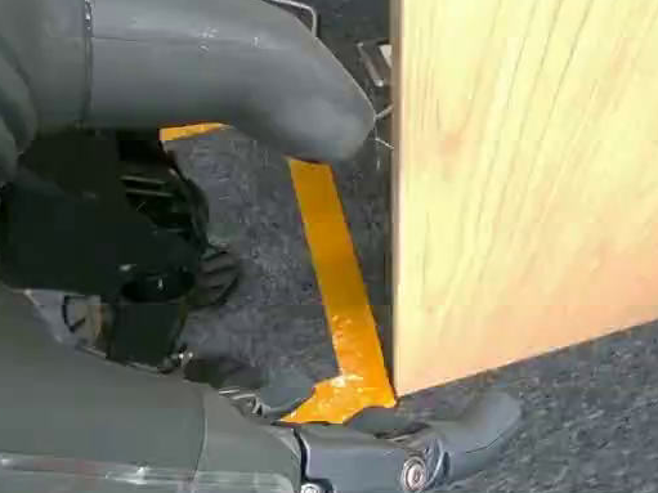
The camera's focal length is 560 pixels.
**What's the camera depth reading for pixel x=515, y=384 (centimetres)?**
Around 68.1 cm.

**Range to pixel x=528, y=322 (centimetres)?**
Around 57.0 cm.

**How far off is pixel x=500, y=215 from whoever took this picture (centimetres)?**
Around 36.0 cm.

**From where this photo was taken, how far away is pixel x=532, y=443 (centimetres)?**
Around 64.4 cm.

